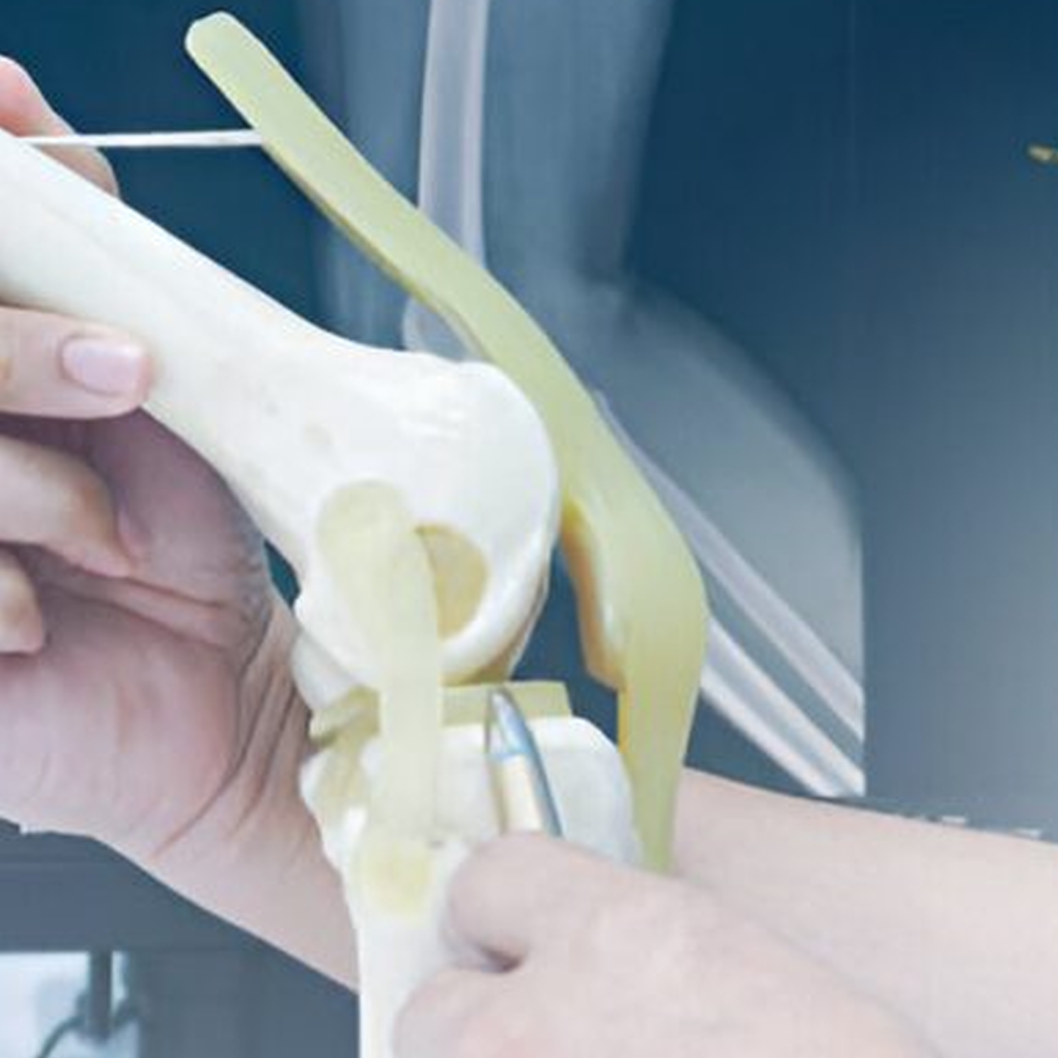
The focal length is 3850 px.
1. Estimate depth: the point at [388, 443].
Around 66.6 cm.
2. The yellow ligament of model at pixel [586, 446]: less than 100 cm from camera? Yes or no?
Yes
3. Check which of the point at [630, 773] and the point at [737, 853] is farther from the camera.
The more distant is the point at [737, 853].
4. Tell me the distance from the camera to the point at [26, 759].
Its depth is about 77.2 cm.
5. Along the viewing direction, how far away is the knee joint anatomical model at pixel [361, 498]?
Approximately 66.5 cm.
6. How far are the yellow ligament of model at pixel [586, 446] and the knee joint anatomical model at pixel [361, 498] from each other?
Roughly 4.5 cm in a straight line.
7. The point at [388, 443] and the point at [737, 853]: distance?
The distance is about 17.8 cm.
8. If you stretched a string from the point at [630, 773] straight to the point at [26, 759], how long would it be?
It comes to 15.1 cm.
